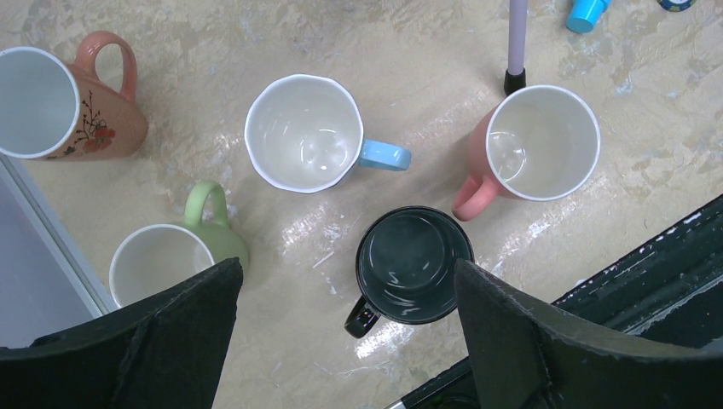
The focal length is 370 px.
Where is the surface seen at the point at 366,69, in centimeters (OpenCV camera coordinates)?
(-0.1, -13.6, 35.9)

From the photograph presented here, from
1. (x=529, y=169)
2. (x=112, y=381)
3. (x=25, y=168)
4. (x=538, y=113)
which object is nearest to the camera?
(x=112, y=381)

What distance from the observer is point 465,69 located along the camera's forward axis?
1.170 ft

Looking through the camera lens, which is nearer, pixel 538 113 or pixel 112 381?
pixel 112 381

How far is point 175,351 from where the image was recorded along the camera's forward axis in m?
0.095

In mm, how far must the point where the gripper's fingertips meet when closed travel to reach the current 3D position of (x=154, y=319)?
75

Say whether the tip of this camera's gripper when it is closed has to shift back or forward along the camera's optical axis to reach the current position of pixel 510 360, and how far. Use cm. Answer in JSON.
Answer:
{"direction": "back", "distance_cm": 5.6}

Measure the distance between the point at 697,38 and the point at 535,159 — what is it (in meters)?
0.195

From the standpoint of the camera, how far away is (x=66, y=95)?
1.061 feet

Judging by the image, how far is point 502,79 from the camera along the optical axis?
35.6 cm

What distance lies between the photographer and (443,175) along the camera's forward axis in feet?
1.178

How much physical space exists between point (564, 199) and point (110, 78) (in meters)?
0.469

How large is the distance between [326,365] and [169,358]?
30.0cm

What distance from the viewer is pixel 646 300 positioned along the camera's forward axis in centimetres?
35.2

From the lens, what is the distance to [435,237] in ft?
1.086

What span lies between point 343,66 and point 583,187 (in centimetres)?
26.4

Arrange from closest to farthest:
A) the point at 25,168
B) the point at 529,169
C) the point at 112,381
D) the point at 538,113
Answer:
the point at 112,381 → the point at 538,113 → the point at 529,169 → the point at 25,168

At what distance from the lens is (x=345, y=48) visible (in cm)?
35.9

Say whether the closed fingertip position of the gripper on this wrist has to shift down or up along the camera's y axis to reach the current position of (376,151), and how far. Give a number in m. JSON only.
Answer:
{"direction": "up", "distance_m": 0.064}

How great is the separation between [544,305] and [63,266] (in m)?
0.478

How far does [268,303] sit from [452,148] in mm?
238

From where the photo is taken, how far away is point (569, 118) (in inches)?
10.63

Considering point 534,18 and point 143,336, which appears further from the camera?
point 534,18

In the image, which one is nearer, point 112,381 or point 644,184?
point 112,381

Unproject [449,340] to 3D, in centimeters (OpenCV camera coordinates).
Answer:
(8.2, 13.2, 36.2)

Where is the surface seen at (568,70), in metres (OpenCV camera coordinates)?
(0.196, -0.134, 0.354)

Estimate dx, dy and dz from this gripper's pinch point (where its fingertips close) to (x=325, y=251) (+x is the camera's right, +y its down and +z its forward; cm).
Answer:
(-3.4, 1.9, 21.5)
